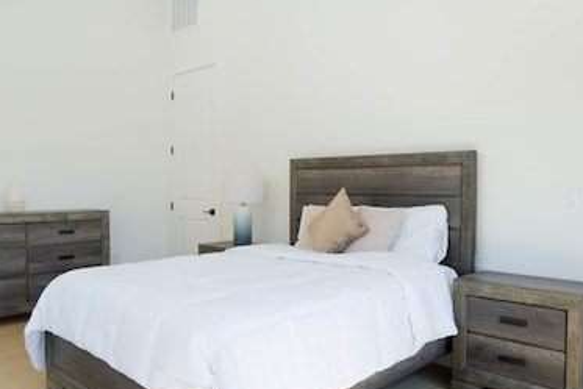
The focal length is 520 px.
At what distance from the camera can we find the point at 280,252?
3.49 meters

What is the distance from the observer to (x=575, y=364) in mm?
2592

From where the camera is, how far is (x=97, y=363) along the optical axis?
246 centimetres

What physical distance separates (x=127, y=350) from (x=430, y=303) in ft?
5.28

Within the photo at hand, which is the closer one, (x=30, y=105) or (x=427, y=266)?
(x=427, y=266)

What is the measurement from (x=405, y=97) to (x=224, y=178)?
2092mm

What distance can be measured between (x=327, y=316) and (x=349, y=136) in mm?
2115

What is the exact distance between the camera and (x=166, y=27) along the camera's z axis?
5.78 metres

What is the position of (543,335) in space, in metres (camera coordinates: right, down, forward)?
(1.27, 0.71, 2.70)

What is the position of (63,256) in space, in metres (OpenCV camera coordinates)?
(-2.12, 0.58, 4.67)

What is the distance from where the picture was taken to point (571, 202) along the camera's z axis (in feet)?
9.89

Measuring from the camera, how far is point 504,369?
2.84 meters

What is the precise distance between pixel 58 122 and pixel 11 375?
2779mm

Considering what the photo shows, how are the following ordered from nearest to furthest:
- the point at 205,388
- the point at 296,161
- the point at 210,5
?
the point at 205,388 → the point at 296,161 → the point at 210,5

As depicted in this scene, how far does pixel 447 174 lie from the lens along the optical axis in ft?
11.3

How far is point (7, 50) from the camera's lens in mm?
4763

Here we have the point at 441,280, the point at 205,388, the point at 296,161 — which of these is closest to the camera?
the point at 205,388

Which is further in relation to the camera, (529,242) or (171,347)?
(529,242)

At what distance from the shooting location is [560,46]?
3.04m

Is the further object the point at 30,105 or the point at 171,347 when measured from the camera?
the point at 30,105

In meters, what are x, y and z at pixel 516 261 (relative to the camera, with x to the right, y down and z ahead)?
(1.36, 0.41, 3.22)

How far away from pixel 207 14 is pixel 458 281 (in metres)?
3.74

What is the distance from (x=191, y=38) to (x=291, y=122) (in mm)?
1761
